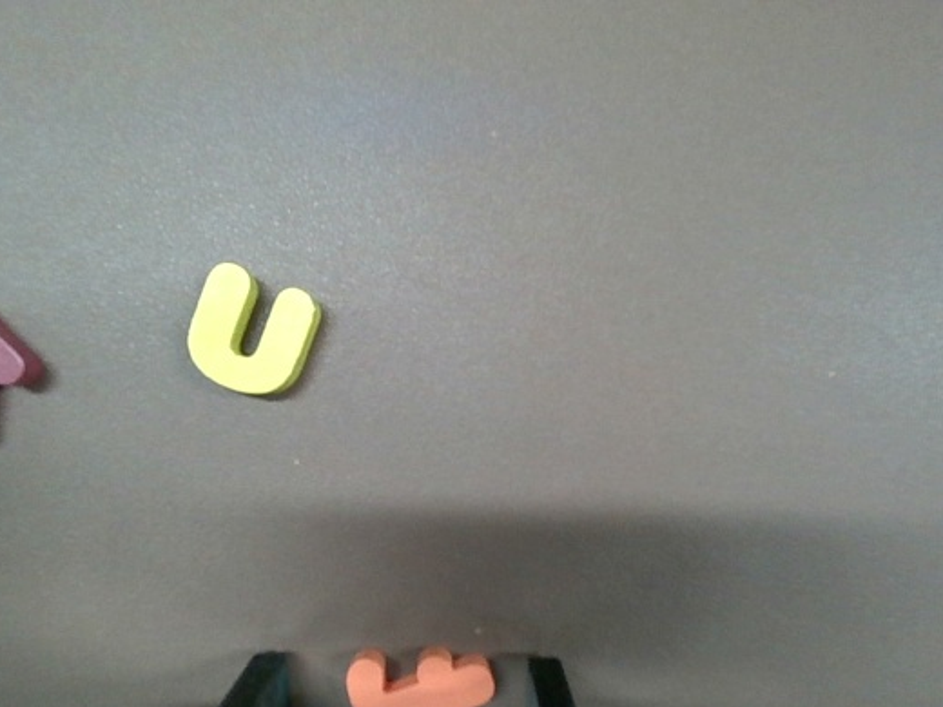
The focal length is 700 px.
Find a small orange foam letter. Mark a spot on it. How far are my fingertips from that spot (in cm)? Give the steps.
Where the fingertips would meet: pixel (410, 693), depth: about 16.4 cm
Small orange foam letter: pixel (445, 687), depth: about 15.0 cm
Forward = object depth - fingertip depth = 15.0 - 16.4 = -1.4 cm
Right of the fingertips: about 0.8 cm
Down from the fingertips: about -0.6 cm
Straight-line distance = sqrt(forward^2 + right^2 + down^2) = sqrt((-1.4)^2 + 0.8^2 + (-0.6)^2) = 1.7 cm
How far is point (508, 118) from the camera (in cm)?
15.3
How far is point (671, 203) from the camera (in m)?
0.15
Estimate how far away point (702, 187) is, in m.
0.15
